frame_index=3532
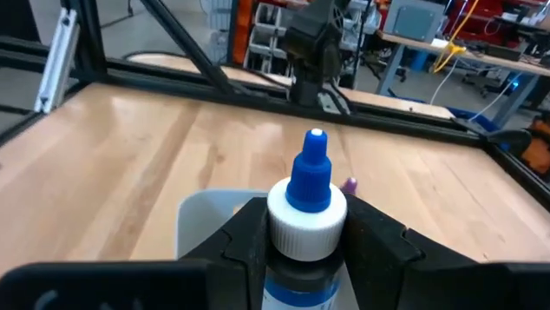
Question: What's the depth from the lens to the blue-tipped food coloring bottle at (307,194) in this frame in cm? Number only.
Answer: 8.6

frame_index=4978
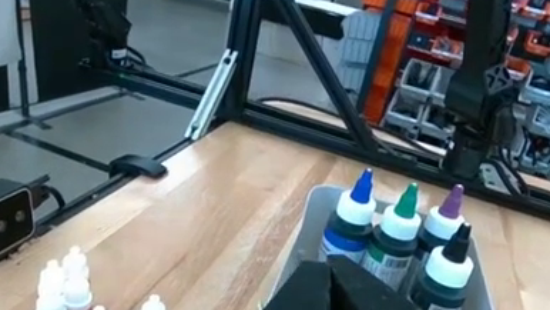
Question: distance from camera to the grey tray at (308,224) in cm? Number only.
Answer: 38.9

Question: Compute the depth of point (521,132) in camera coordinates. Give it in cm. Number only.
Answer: 207.6

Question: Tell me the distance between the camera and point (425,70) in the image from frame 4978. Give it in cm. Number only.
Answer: 225.0

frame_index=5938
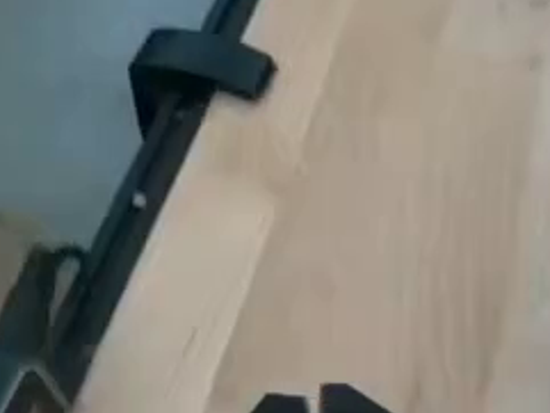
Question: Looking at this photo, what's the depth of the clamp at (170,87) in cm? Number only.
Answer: 33.7

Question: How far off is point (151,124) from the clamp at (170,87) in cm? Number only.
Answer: 1.9

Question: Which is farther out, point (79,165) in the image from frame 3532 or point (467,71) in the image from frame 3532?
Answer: point (467,71) in the image from frame 3532

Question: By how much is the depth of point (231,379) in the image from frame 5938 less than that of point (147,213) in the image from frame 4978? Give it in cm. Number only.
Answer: 19.3

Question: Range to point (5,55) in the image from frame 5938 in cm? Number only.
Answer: 142.0

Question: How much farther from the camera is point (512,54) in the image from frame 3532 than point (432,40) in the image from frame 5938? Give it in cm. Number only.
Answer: 168.8

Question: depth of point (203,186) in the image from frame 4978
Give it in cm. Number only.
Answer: 52.5

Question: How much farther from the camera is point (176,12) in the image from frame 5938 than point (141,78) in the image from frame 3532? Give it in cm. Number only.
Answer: 103.0

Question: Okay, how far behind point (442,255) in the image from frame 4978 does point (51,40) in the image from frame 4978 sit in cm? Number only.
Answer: 233.9

